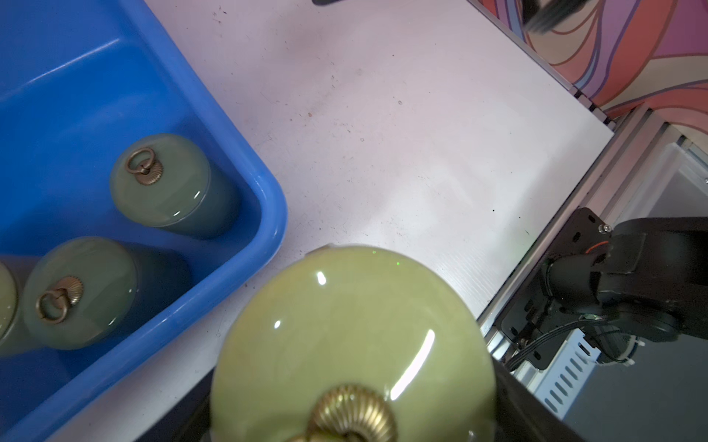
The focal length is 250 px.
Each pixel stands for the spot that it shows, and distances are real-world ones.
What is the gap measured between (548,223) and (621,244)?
0.117 metres

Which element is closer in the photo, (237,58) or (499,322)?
(499,322)

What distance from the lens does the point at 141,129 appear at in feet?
1.005

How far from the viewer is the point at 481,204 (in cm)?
32.1

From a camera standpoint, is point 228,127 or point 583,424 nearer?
point 228,127

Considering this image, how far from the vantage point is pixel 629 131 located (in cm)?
36.2

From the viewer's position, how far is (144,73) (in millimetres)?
320

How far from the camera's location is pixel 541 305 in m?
0.292

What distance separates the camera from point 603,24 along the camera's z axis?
34.6 centimetres

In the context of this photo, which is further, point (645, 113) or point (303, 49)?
point (645, 113)

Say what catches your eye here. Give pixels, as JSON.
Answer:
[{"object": "yellow-green tea canister", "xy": [352, 329]}]

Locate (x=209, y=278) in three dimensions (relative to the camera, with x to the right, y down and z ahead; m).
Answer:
(-0.095, 0.037, 0.161)

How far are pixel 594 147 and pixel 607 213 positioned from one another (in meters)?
0.091

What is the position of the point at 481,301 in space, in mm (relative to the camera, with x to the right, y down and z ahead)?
(152, 95, 298)

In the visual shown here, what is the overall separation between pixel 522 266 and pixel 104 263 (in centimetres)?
42.0

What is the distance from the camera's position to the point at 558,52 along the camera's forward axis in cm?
38.4

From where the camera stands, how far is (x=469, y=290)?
29.9 cm

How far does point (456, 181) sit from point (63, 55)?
510mm
